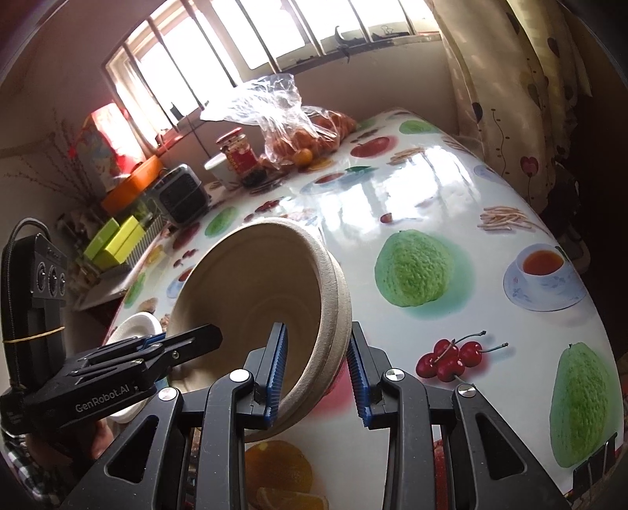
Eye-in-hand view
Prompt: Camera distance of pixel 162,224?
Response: About 26.7 in.

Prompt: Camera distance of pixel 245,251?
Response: About 6.5 in.

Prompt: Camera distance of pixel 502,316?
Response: About 5.2 in.

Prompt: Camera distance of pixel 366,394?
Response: About 2.8 in.

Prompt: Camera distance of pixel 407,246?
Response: About 8.7 in.

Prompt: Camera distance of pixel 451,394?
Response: About 2.6 in.

